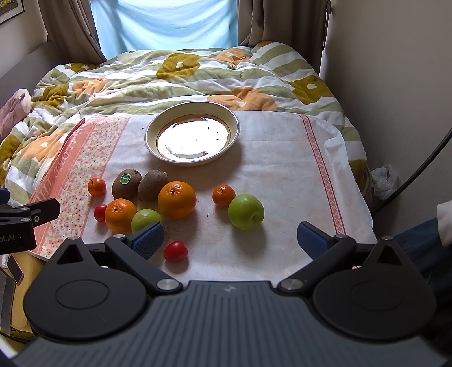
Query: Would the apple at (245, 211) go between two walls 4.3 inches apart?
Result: Yes
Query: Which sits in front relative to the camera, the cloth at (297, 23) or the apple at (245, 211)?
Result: The apple
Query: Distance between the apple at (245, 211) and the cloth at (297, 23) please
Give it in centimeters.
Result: 141 centimeters
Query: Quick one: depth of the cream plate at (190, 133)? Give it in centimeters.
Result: 46 centimeters
